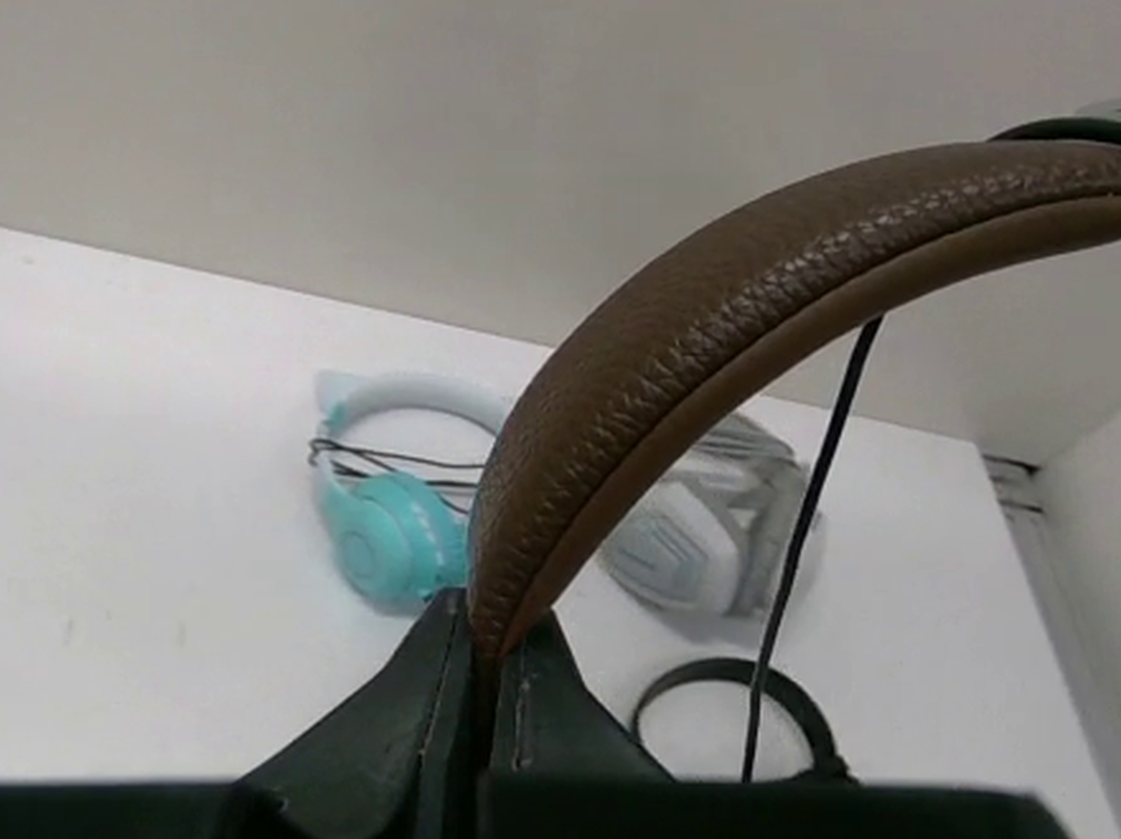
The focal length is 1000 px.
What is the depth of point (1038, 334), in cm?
88.1
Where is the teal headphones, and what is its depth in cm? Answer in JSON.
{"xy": [397, 535], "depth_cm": 62.4}
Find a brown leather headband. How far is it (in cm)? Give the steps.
Pixel: (855, 242)
Edge pixels: (474, 526), (1064, 143)
Apparent span = √((1064 - 474)² + (526 - 143)²) = 703 px
True span ≈ 7.8 cm
Depth = focal length · true span / apparent span = 1000 · 7.8 / 703 = 11.1 cm
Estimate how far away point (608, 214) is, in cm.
75.3
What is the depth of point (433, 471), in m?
0.74
